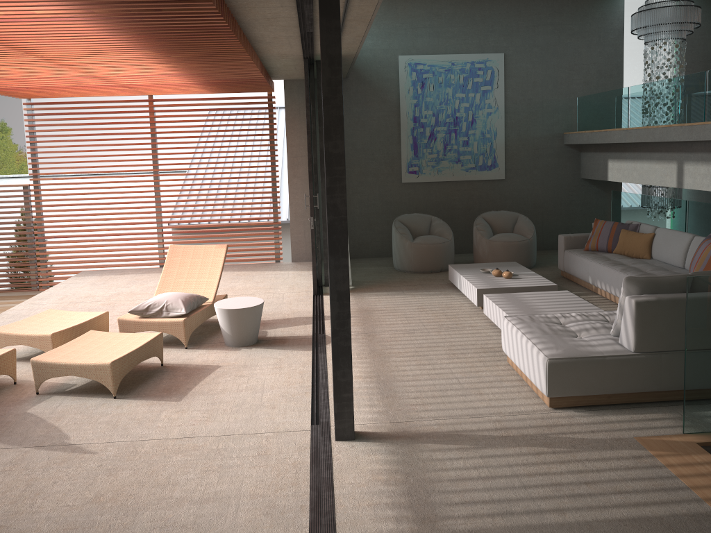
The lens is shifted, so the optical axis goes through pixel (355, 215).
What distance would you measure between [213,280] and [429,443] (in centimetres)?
347

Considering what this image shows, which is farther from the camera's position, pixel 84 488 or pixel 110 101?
pixel 110 101

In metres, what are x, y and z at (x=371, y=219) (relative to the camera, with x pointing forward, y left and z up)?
(10.15, -0.26, -0.08)

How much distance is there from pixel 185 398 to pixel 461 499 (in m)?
2.33

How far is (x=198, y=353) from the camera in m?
5.63

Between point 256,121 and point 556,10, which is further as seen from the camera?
point 256,121

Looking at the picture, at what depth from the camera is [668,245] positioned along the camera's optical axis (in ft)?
22.8

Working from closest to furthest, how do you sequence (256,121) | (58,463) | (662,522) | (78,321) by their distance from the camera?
(662,522)
(58,463)
(78,321)
(256,121)

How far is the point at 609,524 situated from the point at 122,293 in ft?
22.6

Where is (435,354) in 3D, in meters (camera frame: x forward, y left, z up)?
(5.33, -0.69, -1.22)

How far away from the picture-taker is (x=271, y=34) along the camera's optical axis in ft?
19.8

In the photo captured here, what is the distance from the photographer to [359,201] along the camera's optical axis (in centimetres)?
1011

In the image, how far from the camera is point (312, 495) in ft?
10.5

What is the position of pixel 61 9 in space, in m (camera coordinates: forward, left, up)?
(3.96, 1.90, 1.33)

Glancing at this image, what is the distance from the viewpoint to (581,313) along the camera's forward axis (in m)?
5.01

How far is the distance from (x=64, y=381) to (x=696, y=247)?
6257 mm

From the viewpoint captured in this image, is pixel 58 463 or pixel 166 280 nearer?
pixel 58 463

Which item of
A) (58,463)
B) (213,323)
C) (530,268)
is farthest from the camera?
(530,268)

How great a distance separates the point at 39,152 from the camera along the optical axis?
976cm

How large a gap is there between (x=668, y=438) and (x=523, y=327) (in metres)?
1.25

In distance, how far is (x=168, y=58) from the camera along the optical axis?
6.10 meters

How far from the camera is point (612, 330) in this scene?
443 centimetres

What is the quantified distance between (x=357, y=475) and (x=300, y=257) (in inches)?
269
